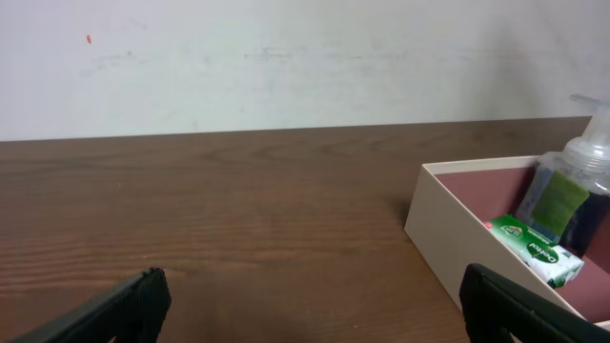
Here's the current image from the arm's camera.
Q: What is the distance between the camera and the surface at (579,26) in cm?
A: 61.0 cm.
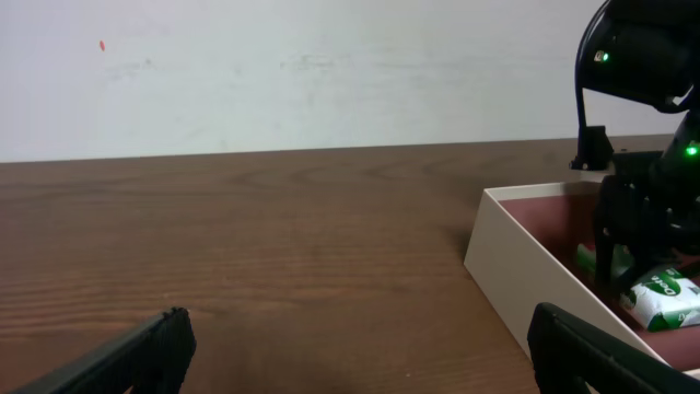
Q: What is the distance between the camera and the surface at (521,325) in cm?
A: 28.7 cm.
